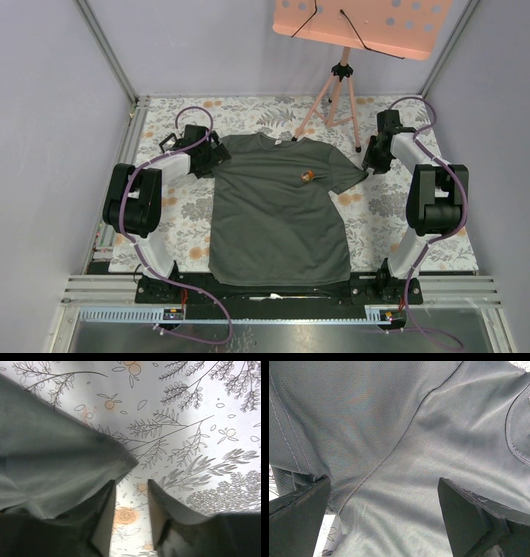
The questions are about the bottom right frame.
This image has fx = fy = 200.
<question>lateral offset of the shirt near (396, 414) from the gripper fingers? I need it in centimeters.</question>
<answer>Just about 1.1 centimeters right.</answer>
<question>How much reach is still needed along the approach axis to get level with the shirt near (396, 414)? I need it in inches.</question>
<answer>Roughly 1.8 inches.</answer>
